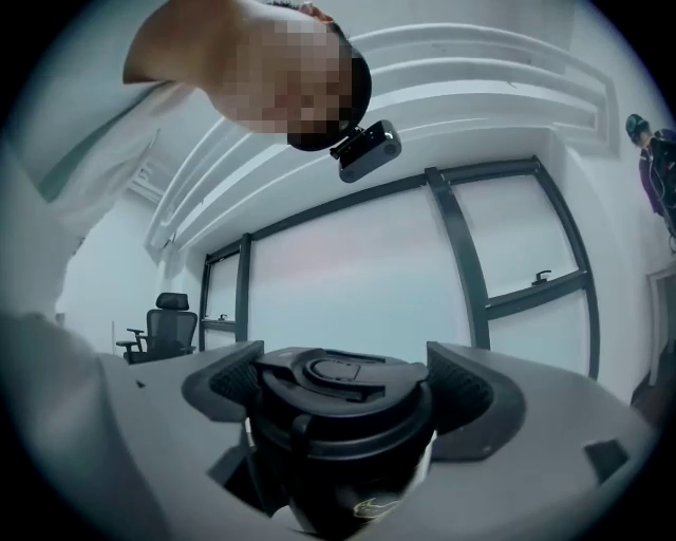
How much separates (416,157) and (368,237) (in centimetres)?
60.0

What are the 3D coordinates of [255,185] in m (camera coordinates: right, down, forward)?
(-0.718, -0.688, 1.161)

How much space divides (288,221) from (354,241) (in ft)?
2.128

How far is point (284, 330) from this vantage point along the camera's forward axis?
3.699ft

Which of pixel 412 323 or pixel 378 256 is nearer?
pixel 412 323

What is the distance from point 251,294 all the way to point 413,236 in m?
1.410

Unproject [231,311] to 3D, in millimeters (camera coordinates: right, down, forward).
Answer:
(-1101, 446, 1403)

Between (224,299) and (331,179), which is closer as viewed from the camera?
(331,179)

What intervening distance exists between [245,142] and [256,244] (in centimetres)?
93.8

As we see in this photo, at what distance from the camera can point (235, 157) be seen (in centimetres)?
87.8

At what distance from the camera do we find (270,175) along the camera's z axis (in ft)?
3.615

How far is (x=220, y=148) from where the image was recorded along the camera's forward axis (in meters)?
0.788

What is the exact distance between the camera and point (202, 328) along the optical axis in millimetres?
1544

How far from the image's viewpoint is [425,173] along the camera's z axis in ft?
3.056

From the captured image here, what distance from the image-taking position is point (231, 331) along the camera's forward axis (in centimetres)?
131.8

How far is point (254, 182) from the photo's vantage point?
3.711 feet

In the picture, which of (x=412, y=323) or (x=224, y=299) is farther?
(x=224, y=299)

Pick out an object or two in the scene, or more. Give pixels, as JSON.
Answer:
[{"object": "lid", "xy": [338, 371]}]
